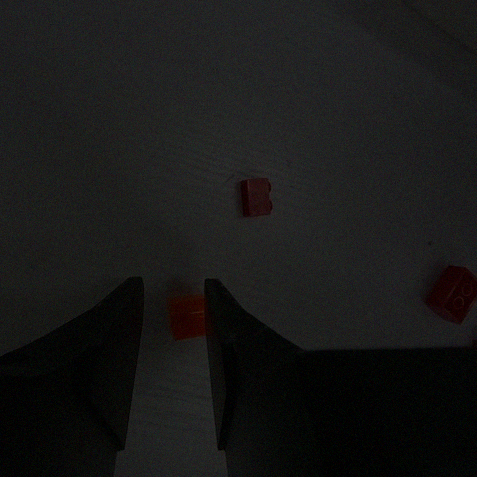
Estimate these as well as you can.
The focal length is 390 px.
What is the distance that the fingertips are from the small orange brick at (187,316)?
About 0.018 m.

